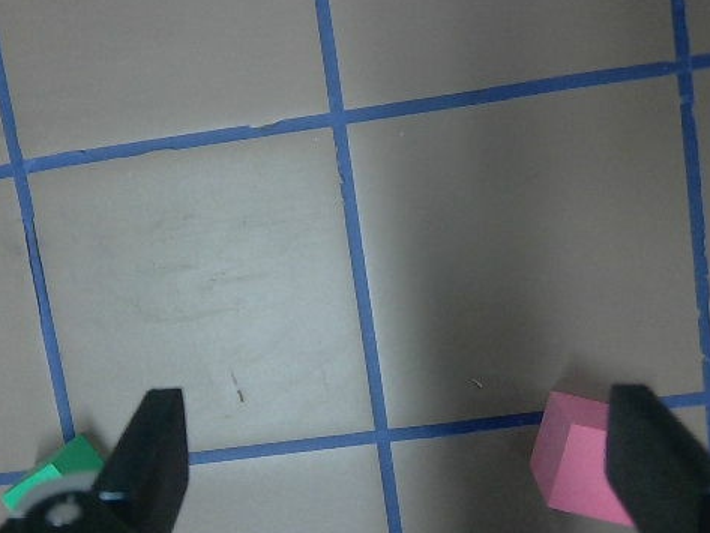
The distance from the camera to the surface at (348, 515) is 0.54 metres.
Taking depth into account, the surface at (619, 116) and the surface at (120, 57) are 0.35 metres apart.
The z-distance from the camera to the surface at (120, 57) is 0.49 metres.
